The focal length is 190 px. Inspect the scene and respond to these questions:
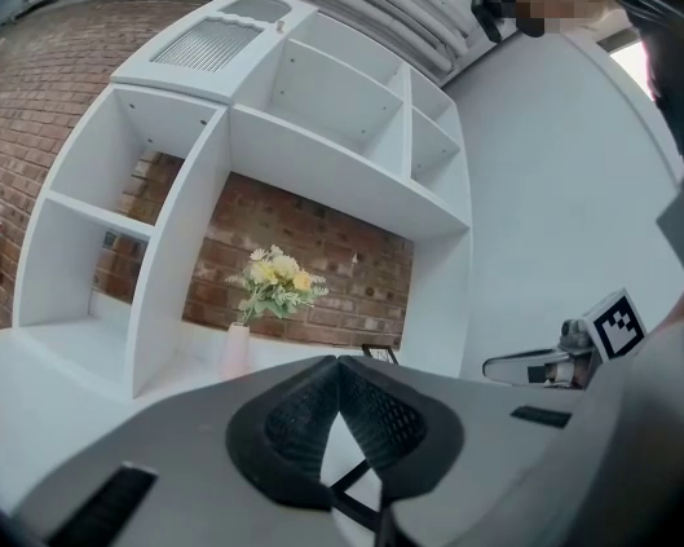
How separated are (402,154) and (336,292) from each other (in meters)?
0.471

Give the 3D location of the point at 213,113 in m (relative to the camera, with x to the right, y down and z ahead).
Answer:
(-0.228, -0.282, 0.239)

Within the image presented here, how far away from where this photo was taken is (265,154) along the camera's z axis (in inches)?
14.73

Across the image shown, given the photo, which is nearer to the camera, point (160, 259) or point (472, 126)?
point (160, 259)

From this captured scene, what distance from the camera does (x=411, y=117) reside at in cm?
45.6

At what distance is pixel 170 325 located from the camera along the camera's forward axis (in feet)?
1.016

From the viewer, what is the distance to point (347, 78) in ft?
1.315

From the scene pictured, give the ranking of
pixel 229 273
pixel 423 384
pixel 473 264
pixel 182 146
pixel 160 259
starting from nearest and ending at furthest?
pixel 423 384 → pixel 160 259 → pixel 182 146 → pixel 229 273 → pixel 473 264

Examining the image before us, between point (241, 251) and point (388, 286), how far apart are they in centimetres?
55.8

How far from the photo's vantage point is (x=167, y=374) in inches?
10.79

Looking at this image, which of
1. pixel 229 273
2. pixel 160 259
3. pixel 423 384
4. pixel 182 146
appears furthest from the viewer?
pixel 229 273

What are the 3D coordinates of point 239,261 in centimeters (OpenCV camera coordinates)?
(-29.9, -3.1, 53.0)

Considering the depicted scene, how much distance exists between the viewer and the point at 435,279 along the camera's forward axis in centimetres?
62.4

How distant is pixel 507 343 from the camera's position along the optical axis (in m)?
0.628

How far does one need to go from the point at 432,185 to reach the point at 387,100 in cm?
36.3

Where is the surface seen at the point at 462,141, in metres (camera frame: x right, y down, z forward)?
(0.471, -0.498, 0.588)

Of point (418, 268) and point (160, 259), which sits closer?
point (160, 259)

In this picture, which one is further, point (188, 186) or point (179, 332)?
point (179, 332)

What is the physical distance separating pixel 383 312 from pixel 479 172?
2.965 feet

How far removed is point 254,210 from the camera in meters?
0.549

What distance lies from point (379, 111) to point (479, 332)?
0.940 metres

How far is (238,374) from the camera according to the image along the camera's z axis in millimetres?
352

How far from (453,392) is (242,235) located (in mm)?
600
